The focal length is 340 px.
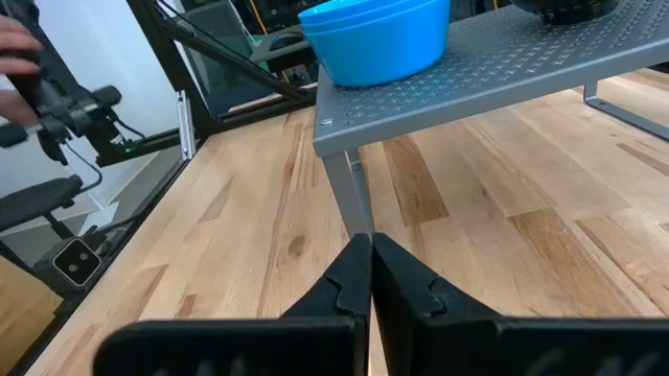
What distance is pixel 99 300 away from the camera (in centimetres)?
36.5

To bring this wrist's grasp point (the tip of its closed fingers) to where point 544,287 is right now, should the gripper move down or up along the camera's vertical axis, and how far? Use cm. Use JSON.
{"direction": "down", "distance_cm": 4.9}

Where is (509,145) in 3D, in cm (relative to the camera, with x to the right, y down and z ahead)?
(19.8, -5.1, 39.1)

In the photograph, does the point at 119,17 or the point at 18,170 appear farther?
the point at 119,17

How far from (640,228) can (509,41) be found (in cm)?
17.2

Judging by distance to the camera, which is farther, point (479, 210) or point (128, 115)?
point (128, 115)

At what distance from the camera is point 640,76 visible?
43.8 centimetres

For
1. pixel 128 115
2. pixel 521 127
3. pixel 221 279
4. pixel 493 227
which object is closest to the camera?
pixel 493 227

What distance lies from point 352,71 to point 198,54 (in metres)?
0.645

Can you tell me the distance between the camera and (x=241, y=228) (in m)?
0.408

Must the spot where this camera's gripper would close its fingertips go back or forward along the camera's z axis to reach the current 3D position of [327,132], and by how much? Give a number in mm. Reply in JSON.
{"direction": "forward", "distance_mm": 102}

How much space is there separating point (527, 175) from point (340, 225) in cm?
19.4

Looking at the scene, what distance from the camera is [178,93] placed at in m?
0.701

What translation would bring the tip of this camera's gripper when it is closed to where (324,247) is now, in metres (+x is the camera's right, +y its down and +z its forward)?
(-0.024, 0.038, 0.226)

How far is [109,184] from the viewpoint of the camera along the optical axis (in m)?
2.263

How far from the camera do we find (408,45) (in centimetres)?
23.3

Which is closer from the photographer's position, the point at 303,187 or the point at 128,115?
the point at 303,187

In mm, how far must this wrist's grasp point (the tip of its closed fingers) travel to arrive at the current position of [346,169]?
118

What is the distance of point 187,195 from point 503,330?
22.08 inches

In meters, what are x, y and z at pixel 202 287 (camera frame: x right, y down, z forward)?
(-0.135, 0.097, 0.336)

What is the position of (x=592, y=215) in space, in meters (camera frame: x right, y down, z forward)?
(0.205, 0.021, 0.272)

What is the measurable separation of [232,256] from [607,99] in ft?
1.590

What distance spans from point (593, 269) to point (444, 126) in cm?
28.5

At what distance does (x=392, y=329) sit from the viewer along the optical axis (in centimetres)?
7.6

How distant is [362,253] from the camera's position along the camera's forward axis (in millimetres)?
87

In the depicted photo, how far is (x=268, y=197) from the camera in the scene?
45.3 cm

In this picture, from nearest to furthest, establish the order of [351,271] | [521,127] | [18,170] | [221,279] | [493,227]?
[351,271] < [493,227] < [221,279] < [521,127] < [18,170]
